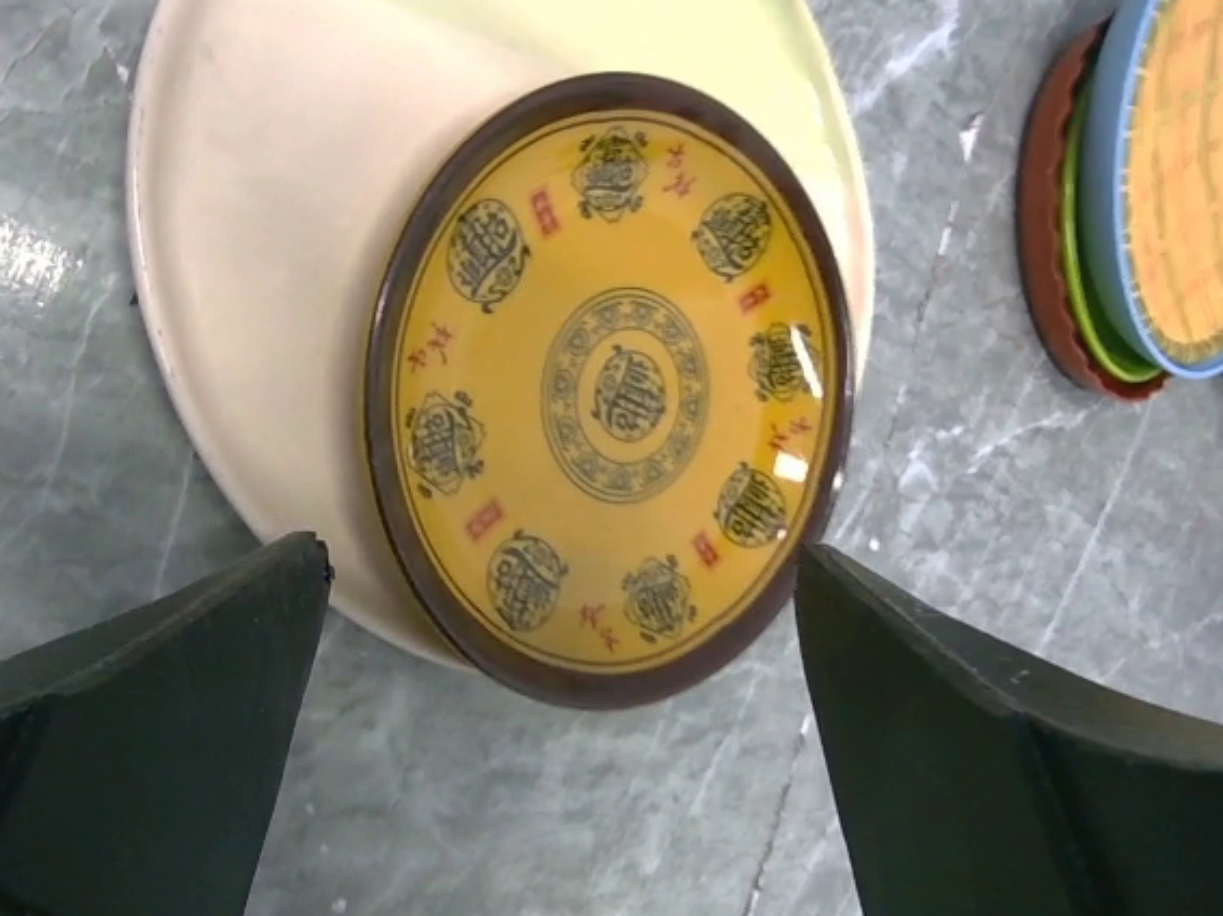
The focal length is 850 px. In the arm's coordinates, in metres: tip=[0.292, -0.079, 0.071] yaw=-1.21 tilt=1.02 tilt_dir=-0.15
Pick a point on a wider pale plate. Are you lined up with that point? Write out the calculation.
Wider pale plate: at (320, 63)
Going straight down, the gripper lands at: (444, 532)
Offset right in the image ~ -0.023 m
Offset up in the image ~ 0.096 m
Image right, in the arm's axes = (cos(yaw), sin(yaw)) = (cos(-1.21), sin(-1.21)) = (0.353, -0.936)
Image up, in the arm's axes = (-sin(yaw), cos(yaw)) = (0.936, 0.353)
Move = offset right * image right + offset up * image up = -0.023 * (0.353, -0.936) + 0.096 * (0.936, 0.353) = (0.082, 0.055) m
Goal = tip + move = (0.292, -0.079) + (0.082, 0.055) = (0.374, -0.024) m
Length of the move = sqrt(0.082**2 + 0.055**2) = 0.099 m
Lined up (within 0.02 m)? 0.099 >= 0.02, so no
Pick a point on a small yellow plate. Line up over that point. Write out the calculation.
Small yellow plate: at (608, 359)
Going straight down, the gripper lands at: (444, 532)
Offset right in the image ~ 0.047 m
Offset up in the image ~ 0.039 m
Image right, in the arm's axes = (cos(yaw), sin(yaw)) = (cos(-1.21), sin(-1.21)) = (0.353, -0.936)
Image up, in the arm's axes = (-sin(yaw), cos(yaw)) = (0.936, 0.353)
Move = offset right * image right + offset up * image up = 0.047 * (0.353, -0.936) + 0.039 * (0.936, 0.353) = (0.053, -0.030) m
Goal = tip + move = (0.292, -0.079) + (0.053, -0.030) = (0.345, -0.109) m
Length of the move = sqrt(0.053**2 + (-0.030)**2) = 0.061 m
Lined up already (within 0.02 m)? 0.061 >= 0.02, so no
